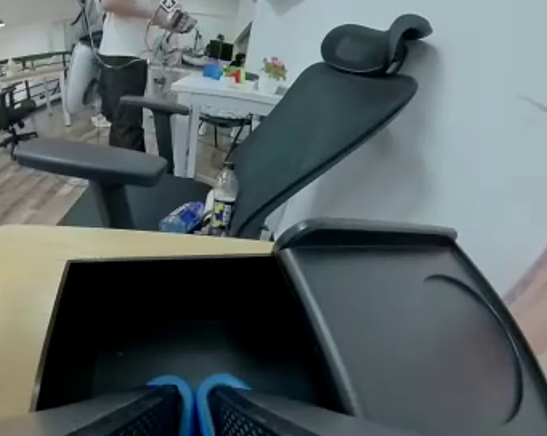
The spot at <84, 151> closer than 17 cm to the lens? No.
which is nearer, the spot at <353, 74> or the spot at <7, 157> The spot at <353, 74>.
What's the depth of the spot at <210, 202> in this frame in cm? 65.9 cm.
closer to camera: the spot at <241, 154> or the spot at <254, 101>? The spot at <241, 154>.
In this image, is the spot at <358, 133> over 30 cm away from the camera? Yes.
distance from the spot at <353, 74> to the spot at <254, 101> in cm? 46.6 cm.
